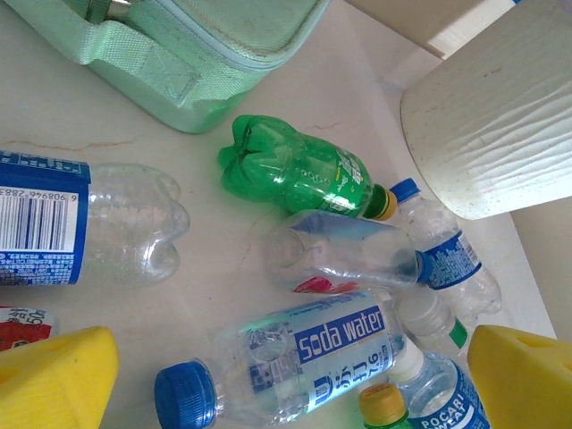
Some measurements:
In the frame, the green bottle located at 287,167 relative to the mint-green pouch is on the right.
For the mint-green pouch versus the blue label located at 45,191 in the camera frame, the vertical direction is up.
With the camera unmoved, the horizontal direction the blue label must move in to be centred is right.
Sliding the green bottle located at 287,167 over to the blue-capped bottle located at 273,368 would move it in the image in this vertical direction: down.
If the robot picked up the blue label, it would carry it to the blue-capped bottle located at 273,368 by moving it to the right in the frame.
